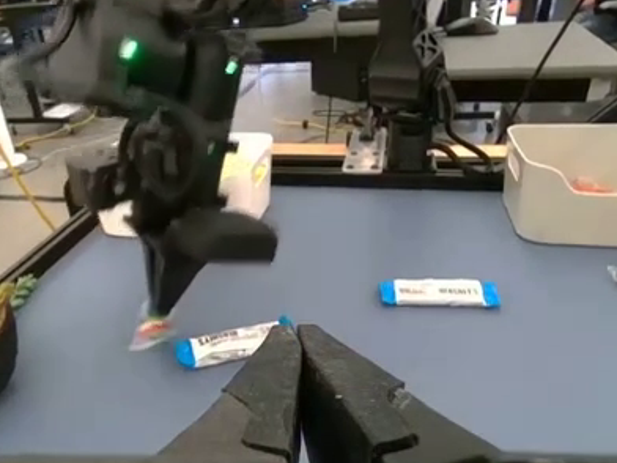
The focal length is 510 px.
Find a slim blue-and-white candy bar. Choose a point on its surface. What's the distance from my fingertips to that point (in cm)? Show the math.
Where the fingertips would meet: at (297, 357), depth: about 11.0 cm
Slim blue-and-white candy bar: at (405, 292), depth: about 42.8 cm
Ahead = object depth - fingertip depth = 42.8 - 11.0 = 31.8 cm
Right of the fingertips: about 12.0 cm
Down from the fingertips: about 0.1 cm
Total distance = sqrt(ahead^2 + right^2 + down^2) = sqrt(31.8^2 + 12.0^2 + 0.1^2) = 34.0 cm
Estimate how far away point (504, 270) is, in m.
0.461
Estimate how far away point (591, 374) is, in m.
0.341
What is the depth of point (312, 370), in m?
0.086
